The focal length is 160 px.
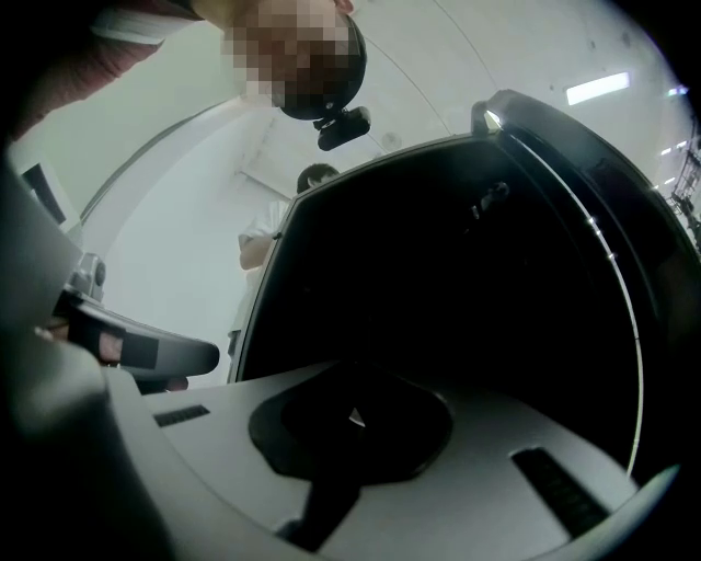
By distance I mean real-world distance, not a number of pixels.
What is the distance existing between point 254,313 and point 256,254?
334mm

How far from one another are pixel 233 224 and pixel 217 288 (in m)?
0.802

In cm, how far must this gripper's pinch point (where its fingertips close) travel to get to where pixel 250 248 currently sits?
49.2

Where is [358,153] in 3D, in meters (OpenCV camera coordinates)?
(0.028, -1.530, 1.750)

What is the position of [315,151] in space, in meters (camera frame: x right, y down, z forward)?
(-0.506, -1.587, 1.743)

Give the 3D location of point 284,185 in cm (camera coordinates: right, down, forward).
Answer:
(-107.7, -138.7, 216.6)

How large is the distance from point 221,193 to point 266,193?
62.0 cm

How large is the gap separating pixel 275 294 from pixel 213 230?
2.044 metres

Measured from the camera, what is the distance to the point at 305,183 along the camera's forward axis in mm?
688

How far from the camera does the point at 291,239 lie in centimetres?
24.6

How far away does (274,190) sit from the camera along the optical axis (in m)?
2.070

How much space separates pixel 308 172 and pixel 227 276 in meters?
1.487

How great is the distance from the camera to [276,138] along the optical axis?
5.104ft

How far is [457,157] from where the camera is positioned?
6.34 inches

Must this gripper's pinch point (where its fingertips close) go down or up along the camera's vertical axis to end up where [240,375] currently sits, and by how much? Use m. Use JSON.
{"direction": "down", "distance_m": 0.058}

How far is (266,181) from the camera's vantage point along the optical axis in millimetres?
1986

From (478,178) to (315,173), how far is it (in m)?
0.706

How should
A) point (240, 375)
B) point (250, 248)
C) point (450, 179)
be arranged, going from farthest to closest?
1. point (250, 248)
2. point (450, 179)
3. point (240, 375)

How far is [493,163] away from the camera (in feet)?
0.463

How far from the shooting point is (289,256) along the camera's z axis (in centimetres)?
24.0

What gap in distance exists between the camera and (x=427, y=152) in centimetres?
17.3

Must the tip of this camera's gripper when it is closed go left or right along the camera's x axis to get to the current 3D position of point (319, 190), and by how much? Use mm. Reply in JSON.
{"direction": "left", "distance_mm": 55}

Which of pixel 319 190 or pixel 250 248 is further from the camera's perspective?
pixel 250 248

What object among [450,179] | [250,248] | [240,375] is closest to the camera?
[240,375]

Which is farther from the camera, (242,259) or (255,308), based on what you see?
(242,259)

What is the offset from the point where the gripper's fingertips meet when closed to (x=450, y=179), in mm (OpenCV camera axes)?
(130, -183, 73)
